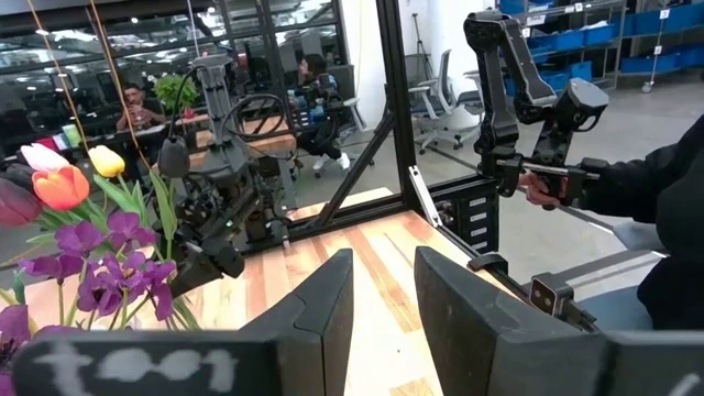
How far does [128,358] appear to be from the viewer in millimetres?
35

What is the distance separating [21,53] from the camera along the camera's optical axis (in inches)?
151.18

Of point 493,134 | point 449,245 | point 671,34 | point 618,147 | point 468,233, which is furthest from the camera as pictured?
point 671,34

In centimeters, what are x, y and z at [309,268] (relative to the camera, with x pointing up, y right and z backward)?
(-13.2, -8.7, -69.8)

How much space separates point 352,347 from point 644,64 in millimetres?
6515

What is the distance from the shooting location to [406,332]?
19.68 inches

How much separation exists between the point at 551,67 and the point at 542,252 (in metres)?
3.910

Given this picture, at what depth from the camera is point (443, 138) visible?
427.6 centimetres

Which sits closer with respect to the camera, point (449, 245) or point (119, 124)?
point (449, 245)

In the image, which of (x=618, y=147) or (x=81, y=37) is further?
(x=81, y=37)

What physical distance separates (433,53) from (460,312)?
4.597 metres

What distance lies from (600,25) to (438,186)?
18.468 feet

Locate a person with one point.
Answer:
[660,220]

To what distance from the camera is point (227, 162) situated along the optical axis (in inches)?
19.99

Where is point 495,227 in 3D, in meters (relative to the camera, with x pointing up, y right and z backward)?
(-0.069, 0.375, -0.945)

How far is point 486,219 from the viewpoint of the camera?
932 millimetres

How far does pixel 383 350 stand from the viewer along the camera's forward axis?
0.478m

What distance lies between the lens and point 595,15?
16.113 feet
